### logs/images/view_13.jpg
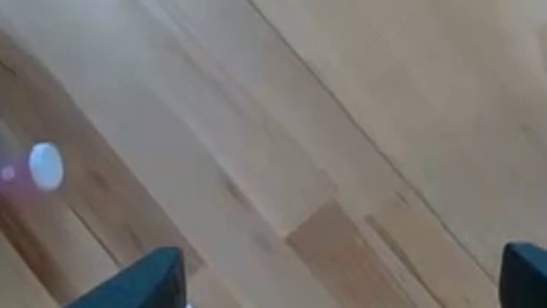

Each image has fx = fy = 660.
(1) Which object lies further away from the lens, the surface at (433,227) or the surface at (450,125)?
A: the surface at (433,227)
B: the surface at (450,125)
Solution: A
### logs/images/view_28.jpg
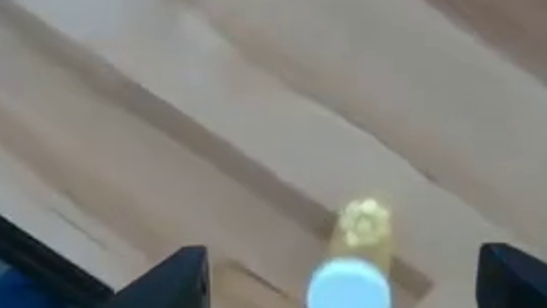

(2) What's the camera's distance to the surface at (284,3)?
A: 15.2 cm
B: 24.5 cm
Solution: B
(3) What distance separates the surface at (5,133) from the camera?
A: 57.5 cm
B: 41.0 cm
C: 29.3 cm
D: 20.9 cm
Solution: C
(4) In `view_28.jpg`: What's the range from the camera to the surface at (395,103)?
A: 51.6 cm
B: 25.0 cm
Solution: B
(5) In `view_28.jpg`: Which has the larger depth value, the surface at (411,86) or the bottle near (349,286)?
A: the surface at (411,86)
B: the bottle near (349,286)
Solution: A
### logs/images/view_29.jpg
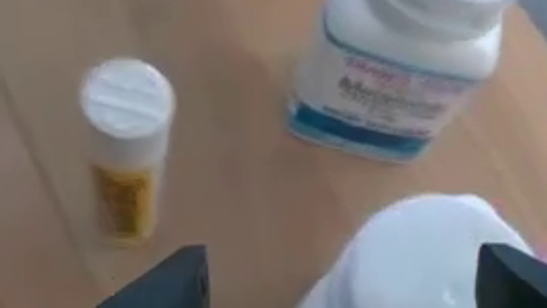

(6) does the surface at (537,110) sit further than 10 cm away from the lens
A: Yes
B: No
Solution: A
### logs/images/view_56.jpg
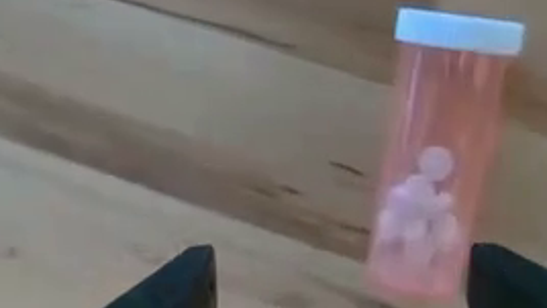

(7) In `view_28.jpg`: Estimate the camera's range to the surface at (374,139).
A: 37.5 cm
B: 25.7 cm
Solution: B
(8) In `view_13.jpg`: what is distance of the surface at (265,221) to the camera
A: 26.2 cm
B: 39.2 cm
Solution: B
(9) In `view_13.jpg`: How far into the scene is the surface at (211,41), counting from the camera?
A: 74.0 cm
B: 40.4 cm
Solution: B
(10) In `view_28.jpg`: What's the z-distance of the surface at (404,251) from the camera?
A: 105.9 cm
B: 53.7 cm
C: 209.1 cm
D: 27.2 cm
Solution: D
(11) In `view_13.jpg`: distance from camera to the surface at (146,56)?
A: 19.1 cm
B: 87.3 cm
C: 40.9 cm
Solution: C
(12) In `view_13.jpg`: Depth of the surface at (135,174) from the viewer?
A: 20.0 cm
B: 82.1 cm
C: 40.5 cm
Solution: C
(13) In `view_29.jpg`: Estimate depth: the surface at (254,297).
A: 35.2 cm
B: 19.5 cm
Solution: B
